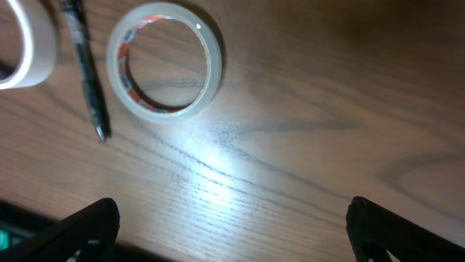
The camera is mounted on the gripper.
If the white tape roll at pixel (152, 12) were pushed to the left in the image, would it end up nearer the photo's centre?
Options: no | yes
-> no
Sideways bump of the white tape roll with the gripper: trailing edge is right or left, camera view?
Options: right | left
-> right
